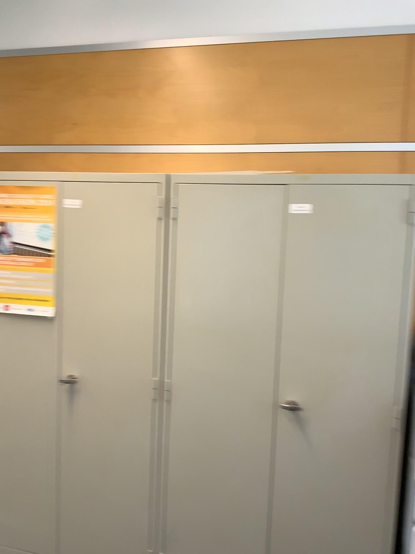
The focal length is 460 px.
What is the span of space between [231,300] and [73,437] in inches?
39.3

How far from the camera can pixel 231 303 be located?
1937 mm

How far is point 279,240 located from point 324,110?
32.9 inches

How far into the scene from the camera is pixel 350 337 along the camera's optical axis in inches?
72.4

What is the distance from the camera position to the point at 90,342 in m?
2.10

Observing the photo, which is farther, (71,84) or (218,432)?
(71,84)

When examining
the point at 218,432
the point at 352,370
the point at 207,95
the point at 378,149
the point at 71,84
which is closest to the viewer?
the point at 352,370

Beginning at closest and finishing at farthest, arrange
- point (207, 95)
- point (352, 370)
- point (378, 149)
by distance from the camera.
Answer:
point (352, 370) → point (378, 149) → point (207, 95)

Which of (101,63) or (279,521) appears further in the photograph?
(101,63)

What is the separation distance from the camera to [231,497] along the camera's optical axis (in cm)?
200

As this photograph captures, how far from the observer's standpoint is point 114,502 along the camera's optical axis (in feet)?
6.96

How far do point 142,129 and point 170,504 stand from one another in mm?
1874

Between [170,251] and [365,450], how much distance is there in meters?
1.14

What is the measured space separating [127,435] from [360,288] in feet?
3.97

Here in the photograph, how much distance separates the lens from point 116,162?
2.55 m

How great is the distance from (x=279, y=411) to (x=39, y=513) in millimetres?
1280

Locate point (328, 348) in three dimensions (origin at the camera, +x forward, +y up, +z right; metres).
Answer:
(1.86, -0.31, 0.49)

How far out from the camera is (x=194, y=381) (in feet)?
6.55

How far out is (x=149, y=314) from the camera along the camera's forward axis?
202cm

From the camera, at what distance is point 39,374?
7.10 feet

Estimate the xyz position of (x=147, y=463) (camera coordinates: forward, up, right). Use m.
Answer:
(2.07, -0.86, -0.27)

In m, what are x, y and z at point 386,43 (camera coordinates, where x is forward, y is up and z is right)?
(2.20, 1.09, 0.86)

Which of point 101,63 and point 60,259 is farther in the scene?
point 101,63
